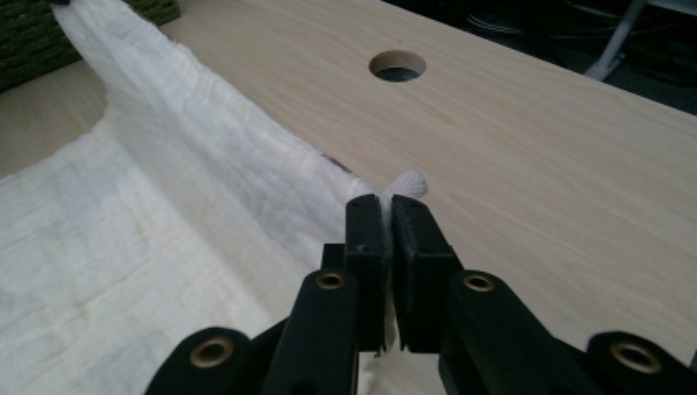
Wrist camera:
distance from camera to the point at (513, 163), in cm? 23cm
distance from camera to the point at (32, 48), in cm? 33cm
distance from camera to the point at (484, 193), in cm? 22cm
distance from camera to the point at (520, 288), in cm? 18cm
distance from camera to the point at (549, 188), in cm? 22cm
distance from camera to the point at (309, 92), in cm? 30cm
